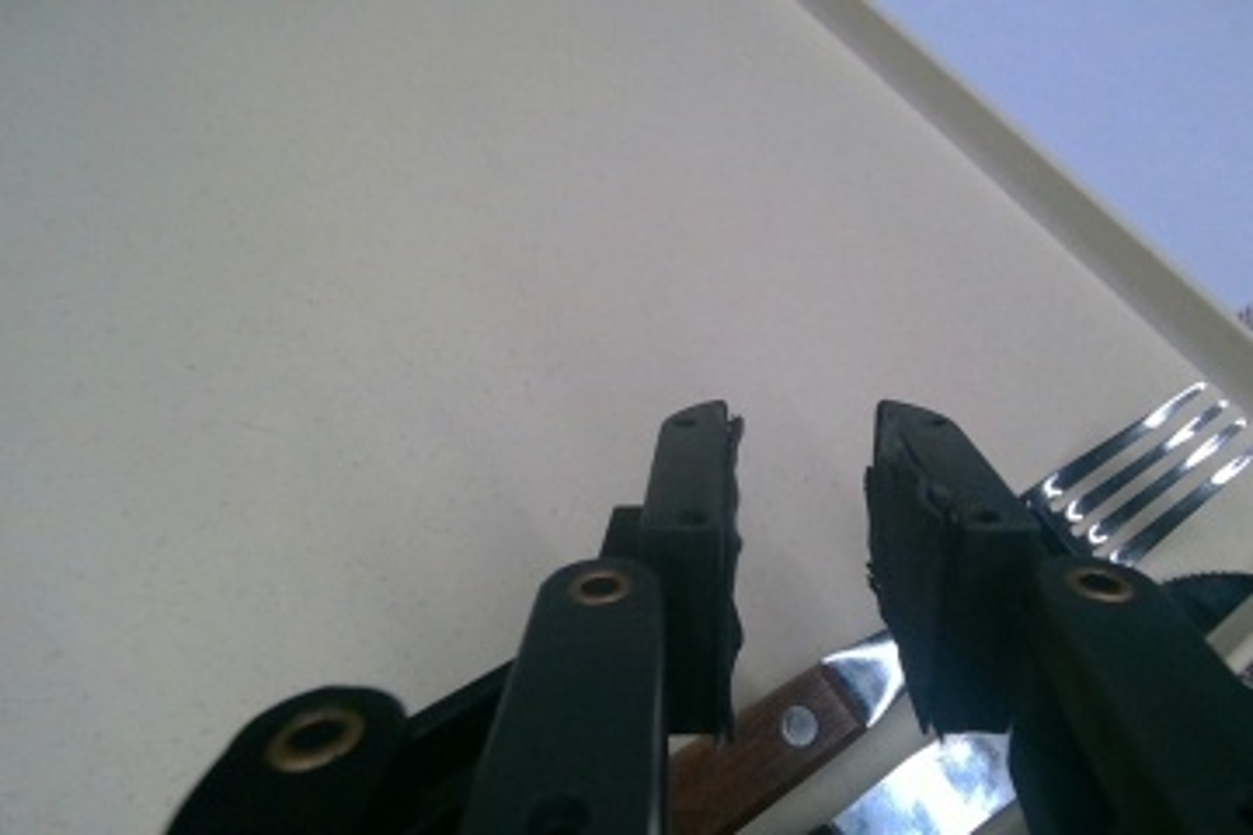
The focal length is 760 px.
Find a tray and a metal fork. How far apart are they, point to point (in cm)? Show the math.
Tray: at (412, 238), depth ≈ 17.2 cm
Metal fork: at (1094, 499), depth ≈ 16.3 cm
Difference across the image ≈ 16.2 cm
Depth difference = 17.2 − 16.3 = 0.9 cm
Total distance = √(difference across the image² + depth difference²) = √(16.2² + 0.9²) = 16.2 cm
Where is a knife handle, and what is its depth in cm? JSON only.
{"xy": [729, 781], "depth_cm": 11.1}
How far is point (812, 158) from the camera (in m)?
0.212
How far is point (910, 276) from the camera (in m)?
0.193
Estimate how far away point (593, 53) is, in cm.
22.2
